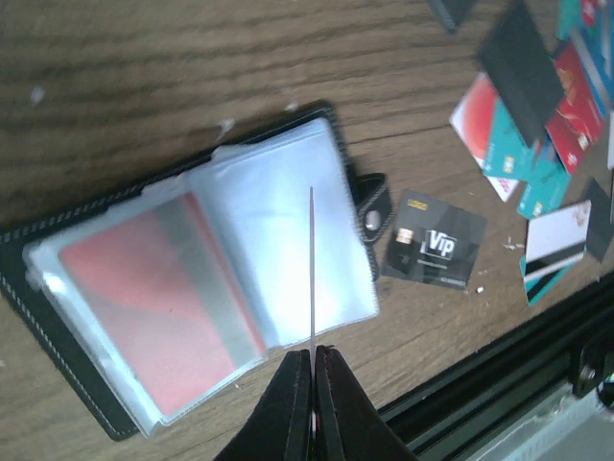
For pixel 437,339 versus pixel 294,65, the deeper object is pixel 437,339.
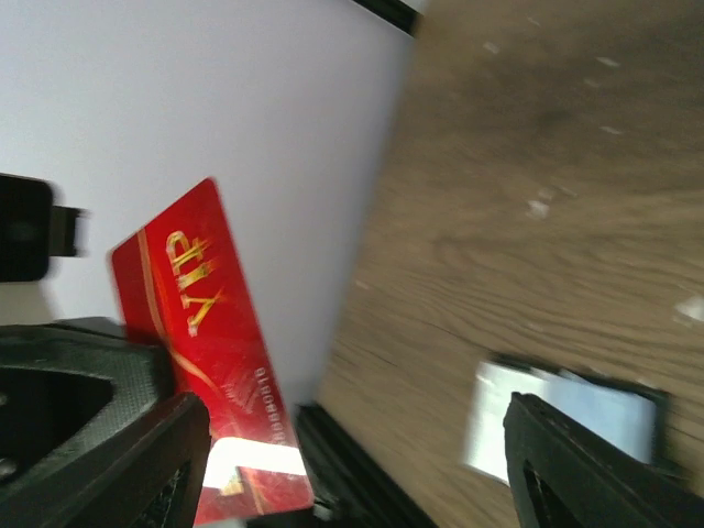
For pixel 165,44 versus pixel 642,134, the deeper object is pixel 165,44.
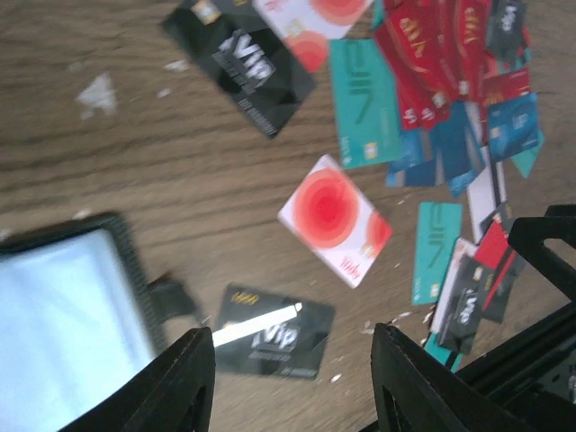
For pixel 285,342 versus pixel 161,67, the deeper object is pixel 285,342.
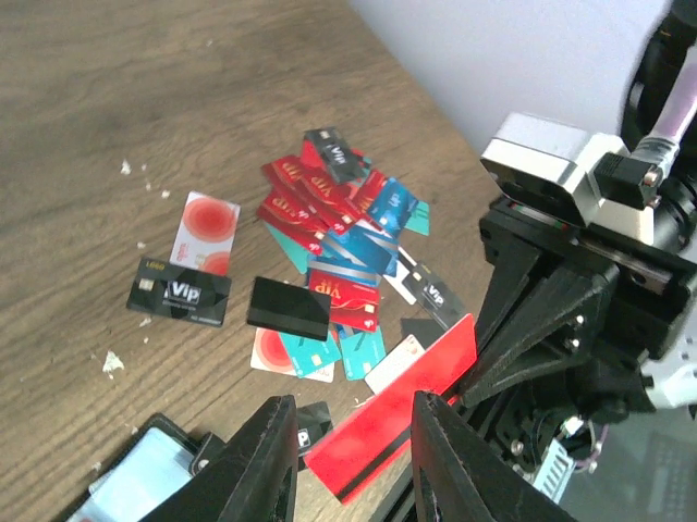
For pixel 323,427 versus pixel 352,483, the deeper object is pixel 323,427.
